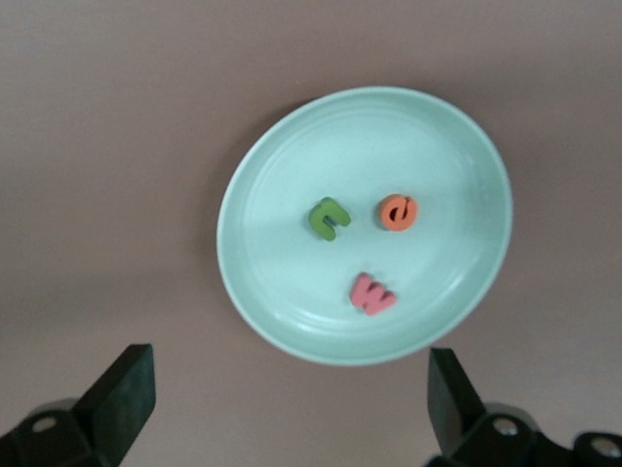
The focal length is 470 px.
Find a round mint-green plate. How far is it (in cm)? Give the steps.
Location: (359, 146)
Endpoints: (229, 293), (499, 158)
Size in pixels = √((499 - 229)² + (293 - 158)²) = 302 px
True size ≈ 19.8 cm
Depth = focal length · true size / size in pixels = 470 · 19.8 / 302 = 30.8 cm
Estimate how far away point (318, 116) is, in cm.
29.2
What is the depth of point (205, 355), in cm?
35.0
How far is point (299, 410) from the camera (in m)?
0.38
